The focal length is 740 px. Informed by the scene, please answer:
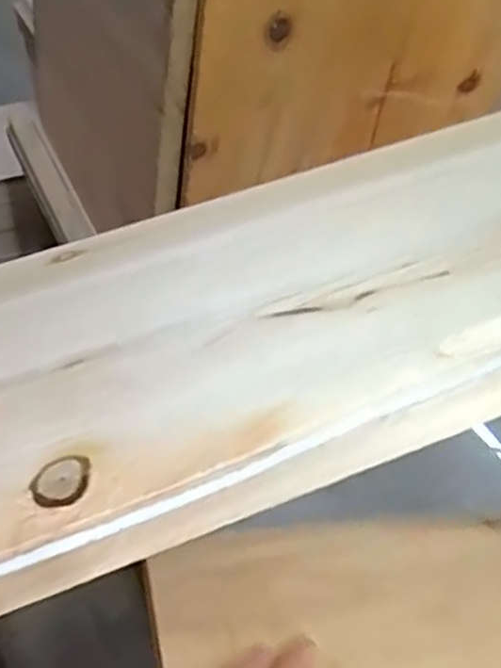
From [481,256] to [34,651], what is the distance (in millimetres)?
1053

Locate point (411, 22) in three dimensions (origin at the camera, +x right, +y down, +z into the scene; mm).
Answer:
(112, -217, 500)

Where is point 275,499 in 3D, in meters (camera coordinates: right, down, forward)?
(0.007, 0.045, 0.207)

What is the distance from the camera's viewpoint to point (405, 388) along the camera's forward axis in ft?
0.704

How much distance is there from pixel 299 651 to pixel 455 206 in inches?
10.03

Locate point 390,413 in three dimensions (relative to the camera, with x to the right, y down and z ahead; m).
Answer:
(0.039, 0.022, 0.212)

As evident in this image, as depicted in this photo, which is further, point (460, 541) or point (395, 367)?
point (460, 541)

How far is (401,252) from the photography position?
0.275 m

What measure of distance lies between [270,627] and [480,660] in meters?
0.121

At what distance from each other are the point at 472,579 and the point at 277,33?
0.364 meters

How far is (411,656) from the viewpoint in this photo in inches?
16.89

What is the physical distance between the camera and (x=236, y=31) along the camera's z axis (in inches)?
17.94

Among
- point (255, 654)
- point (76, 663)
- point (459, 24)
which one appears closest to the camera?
point (255, 654)

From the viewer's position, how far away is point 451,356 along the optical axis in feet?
0.714

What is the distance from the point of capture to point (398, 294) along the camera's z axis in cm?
25.1

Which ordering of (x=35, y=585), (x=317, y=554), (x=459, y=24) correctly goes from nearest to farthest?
(x=35, y=585) < (x=317, y=554) < (x=459, y=24)

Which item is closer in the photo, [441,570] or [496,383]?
[496,383]

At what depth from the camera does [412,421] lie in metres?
0.211

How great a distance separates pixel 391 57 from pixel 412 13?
0.033 meters

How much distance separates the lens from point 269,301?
0.279 meters

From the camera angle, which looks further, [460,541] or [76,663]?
[76,663]

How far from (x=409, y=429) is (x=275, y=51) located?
343 millimetres

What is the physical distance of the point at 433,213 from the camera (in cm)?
29.0
